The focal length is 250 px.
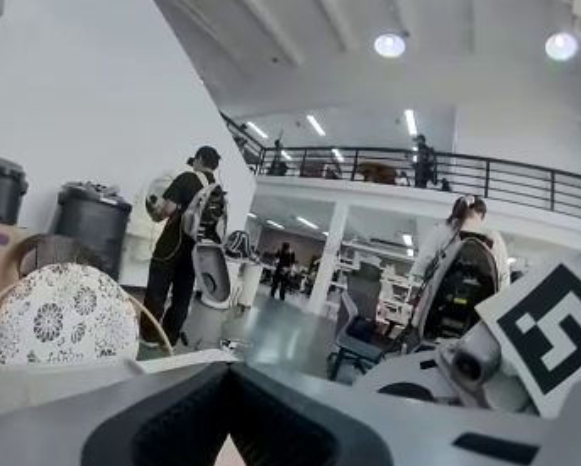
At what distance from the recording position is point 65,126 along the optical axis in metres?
1.549

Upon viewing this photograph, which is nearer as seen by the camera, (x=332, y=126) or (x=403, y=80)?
(x=403, y=80)

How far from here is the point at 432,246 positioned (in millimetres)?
1132

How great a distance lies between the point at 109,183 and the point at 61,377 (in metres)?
2.345

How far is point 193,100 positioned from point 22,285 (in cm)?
298.2

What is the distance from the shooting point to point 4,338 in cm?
30.6

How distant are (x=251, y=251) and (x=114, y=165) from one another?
2239 millimetres

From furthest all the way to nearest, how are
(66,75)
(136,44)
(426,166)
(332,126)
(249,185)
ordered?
(332,126) > (426,166) > (249,185) > (136,44) > (66,75)

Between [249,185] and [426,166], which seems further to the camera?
[426,166]

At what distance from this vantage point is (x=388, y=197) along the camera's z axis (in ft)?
15.310

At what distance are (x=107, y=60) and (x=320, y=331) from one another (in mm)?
4355

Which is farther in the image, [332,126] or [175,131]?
[332,126]

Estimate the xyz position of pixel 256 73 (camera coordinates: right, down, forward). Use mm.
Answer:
(-730, -4348, 6361)

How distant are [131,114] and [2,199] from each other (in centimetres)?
158.6

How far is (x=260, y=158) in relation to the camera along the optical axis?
6553 mm

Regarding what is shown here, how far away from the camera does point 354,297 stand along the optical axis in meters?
2.389

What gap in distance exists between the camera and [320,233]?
27.057 ft

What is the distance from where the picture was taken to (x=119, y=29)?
175.0 centimetres

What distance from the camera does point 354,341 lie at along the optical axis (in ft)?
6.715

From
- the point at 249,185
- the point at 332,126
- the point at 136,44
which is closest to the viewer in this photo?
the point at 136,44

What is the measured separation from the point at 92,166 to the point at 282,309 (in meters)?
3.751

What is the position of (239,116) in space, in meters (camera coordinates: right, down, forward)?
(-1.376, -3.490, 7.139)

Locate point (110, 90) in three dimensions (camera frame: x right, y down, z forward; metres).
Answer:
(-1.609, -1.402, 1.846)
